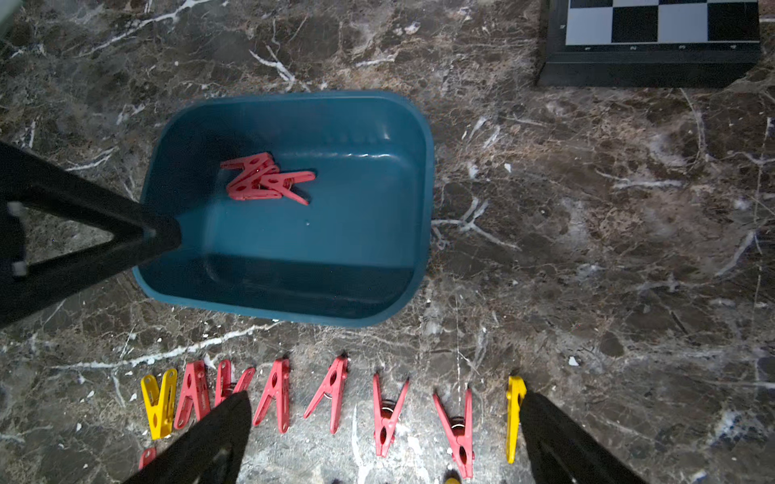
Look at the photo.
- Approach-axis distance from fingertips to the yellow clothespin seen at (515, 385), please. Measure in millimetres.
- Roughly 78 mm.
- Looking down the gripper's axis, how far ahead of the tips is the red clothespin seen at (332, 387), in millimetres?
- Around 93 mm to go.
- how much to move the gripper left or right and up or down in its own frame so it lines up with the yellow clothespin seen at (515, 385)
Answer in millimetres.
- It's 98 mm right and 89 mm down in the gripper's frame.
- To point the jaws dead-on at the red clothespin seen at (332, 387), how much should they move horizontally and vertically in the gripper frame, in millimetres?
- To center the red clothespin seen at (332, 387) on the tool axis, the gripper moves 44 mm left and 111 mm down.
